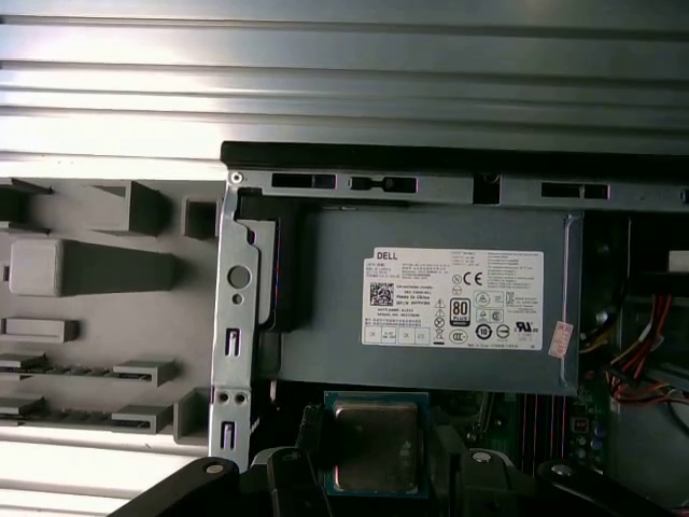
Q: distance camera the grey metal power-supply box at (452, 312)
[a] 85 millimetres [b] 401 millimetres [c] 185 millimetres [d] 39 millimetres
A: c
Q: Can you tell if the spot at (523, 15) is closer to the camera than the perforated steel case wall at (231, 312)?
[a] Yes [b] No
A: b
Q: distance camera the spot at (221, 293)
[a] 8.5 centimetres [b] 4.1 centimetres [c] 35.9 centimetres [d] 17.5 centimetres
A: d
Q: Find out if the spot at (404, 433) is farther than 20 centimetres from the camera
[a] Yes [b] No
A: b
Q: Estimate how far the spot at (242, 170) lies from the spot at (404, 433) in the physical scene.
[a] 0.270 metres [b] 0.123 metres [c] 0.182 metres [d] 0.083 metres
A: b
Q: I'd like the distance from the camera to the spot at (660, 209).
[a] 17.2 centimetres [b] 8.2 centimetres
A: a
